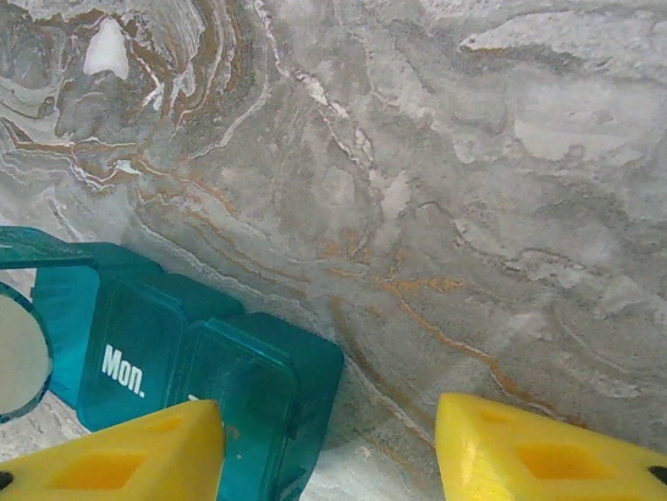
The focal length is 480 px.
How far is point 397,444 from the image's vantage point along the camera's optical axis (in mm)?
103

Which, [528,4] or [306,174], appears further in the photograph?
[306,174]

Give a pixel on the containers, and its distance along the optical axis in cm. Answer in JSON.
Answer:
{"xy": [177, 350], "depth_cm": 10.1}

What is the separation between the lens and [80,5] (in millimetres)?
149

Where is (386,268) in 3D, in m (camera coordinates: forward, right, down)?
(0.103, 0.011, 0.004)

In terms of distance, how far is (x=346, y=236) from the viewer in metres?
0.11

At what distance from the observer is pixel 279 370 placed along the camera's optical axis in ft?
0.30

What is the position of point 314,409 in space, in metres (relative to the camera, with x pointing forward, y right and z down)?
(0.100, -0.004, 0.033)

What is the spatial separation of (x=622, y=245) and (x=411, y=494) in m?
0.07

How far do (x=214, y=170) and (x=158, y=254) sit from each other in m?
0.03

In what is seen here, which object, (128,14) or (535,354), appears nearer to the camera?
(535,354)

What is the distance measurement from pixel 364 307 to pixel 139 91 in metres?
0.09

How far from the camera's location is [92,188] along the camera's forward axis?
0.15 metres

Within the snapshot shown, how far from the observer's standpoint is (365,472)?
0.11m

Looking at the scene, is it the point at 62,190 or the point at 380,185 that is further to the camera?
the point at 62,190

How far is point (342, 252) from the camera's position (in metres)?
0.11

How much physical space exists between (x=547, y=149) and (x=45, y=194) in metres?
0.15

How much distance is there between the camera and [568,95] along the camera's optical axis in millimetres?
85
